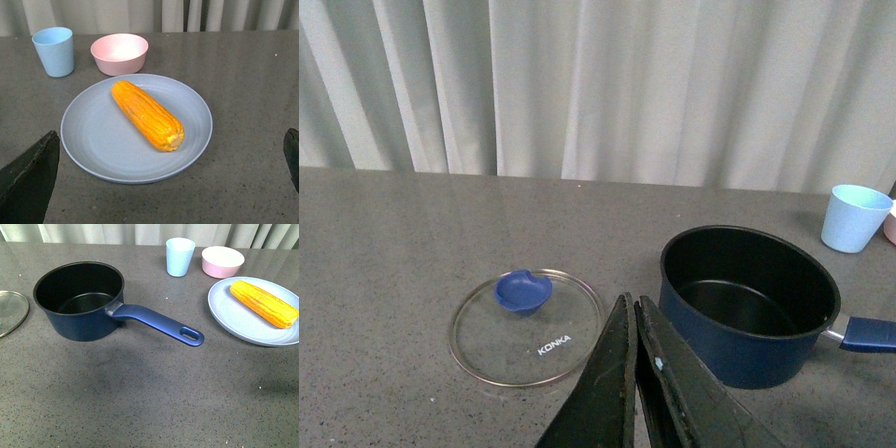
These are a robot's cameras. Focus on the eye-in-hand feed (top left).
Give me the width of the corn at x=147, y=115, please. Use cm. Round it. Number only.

5

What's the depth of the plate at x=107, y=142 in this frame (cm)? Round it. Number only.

40

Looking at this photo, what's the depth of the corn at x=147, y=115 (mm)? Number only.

387

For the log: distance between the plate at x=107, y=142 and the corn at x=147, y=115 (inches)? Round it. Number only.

3

